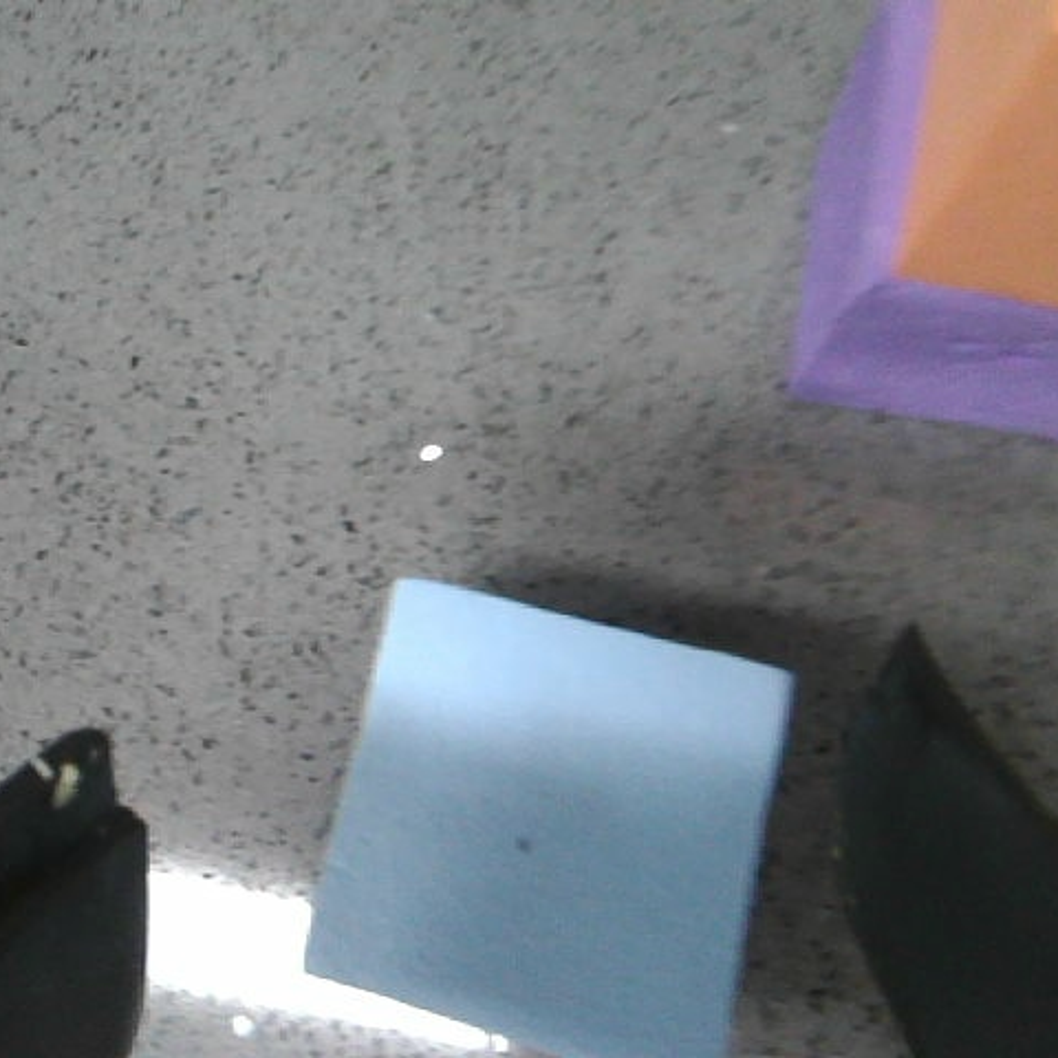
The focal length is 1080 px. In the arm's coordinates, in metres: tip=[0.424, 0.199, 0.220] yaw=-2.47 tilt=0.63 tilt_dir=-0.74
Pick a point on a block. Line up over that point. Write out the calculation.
Block: at (556, 818)
Going straight down, the gripper lands at: (520, 800)
Error right in the picture ≈ 0.005 m
Error up in the picture ≈ -0.003 m
Picture right, in the arm's axes = (cos(yaw), sin(yaw)) = (cos(-2.47), sin(-2.47)) = (-0.783, -0.622)
Picture up, in the arm's axes = (-sin(yaw), cos(yaw)) = (0.622, -0.783)
Move = error right × picture right + error up × picture up = 0.005 × (-0.783, -0.622) + (-0.003) × (0.622, -0.783) = (-0.006, -0.001) m
Target = tip + move = (0.424, 0.199) + (-0.006, -0.001) = (0.418, 0.198) m
Distance to move = √((-0.006)² + (-0.001)²) = 0.006 m
Lined up before the move (within 0.02 m)? 0.006 < 0.02, so yes
